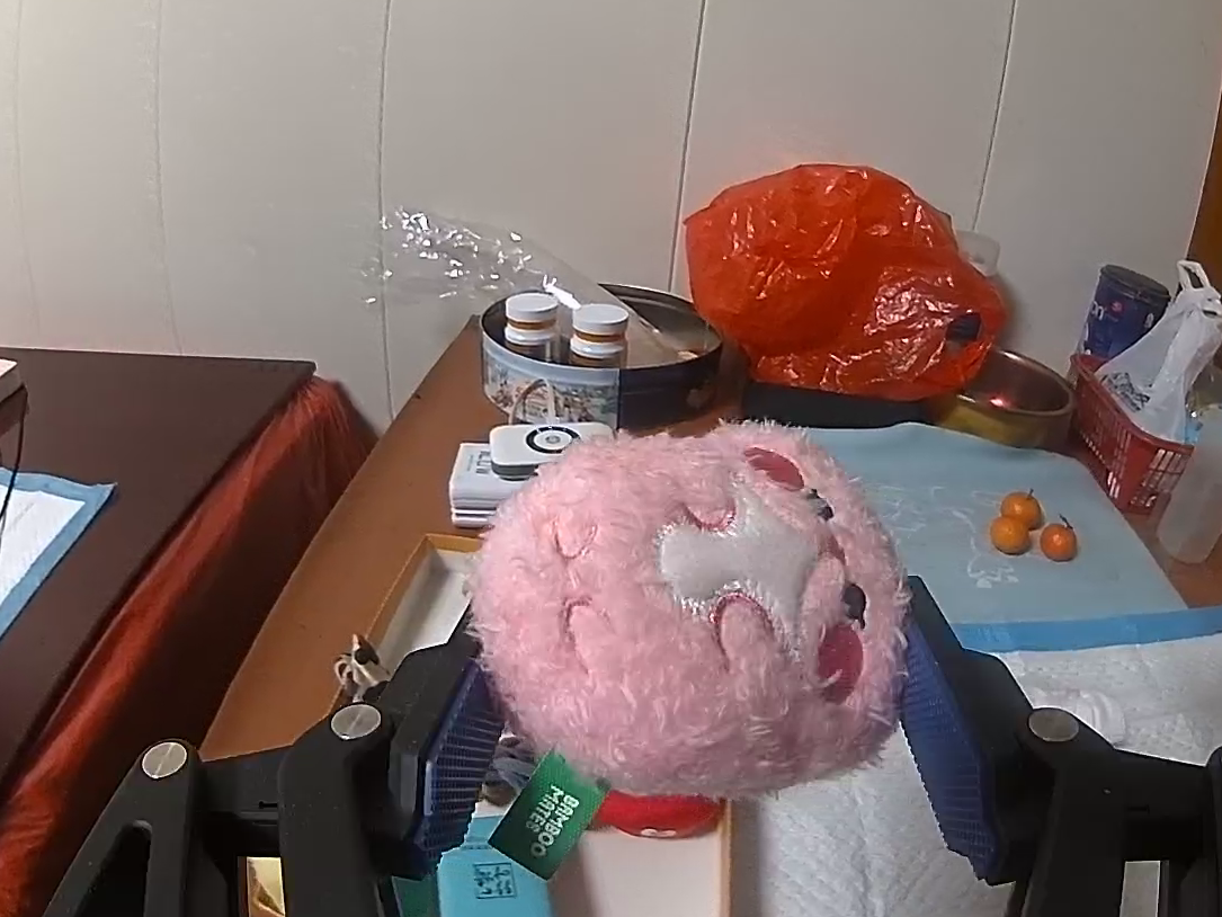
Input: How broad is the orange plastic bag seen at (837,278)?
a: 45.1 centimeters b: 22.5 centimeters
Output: b
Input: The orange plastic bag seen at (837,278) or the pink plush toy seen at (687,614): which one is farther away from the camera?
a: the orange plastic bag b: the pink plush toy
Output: a
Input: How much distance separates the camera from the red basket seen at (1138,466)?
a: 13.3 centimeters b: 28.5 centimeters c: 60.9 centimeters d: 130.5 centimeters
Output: c
